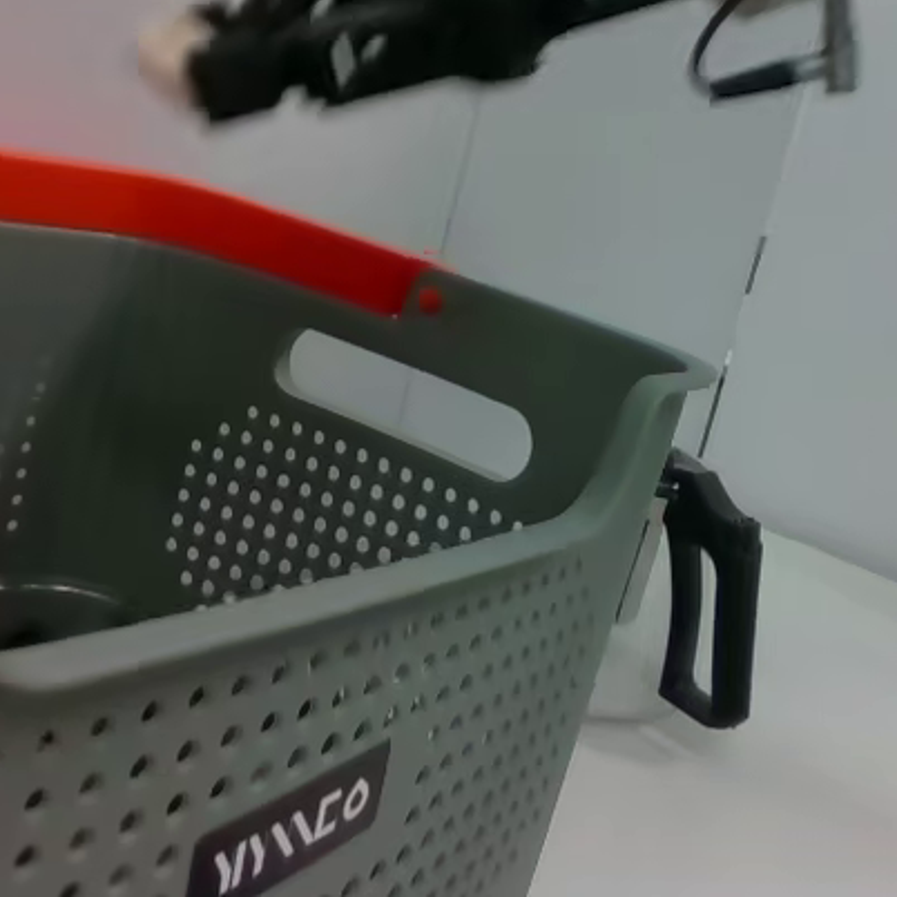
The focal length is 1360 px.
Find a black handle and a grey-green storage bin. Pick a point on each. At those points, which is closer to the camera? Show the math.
Black handle: at (708, 523), depth ≈ 58.3 cm
Grey-green storage bin: at (326, 701), depth ≈ 27.2 cm
Compare the depths: 27.2 < 58.3
Closer to the camera: grey-green storage bin
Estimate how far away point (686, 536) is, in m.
0.59
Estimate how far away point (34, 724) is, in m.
0.21
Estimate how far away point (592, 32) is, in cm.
74.9
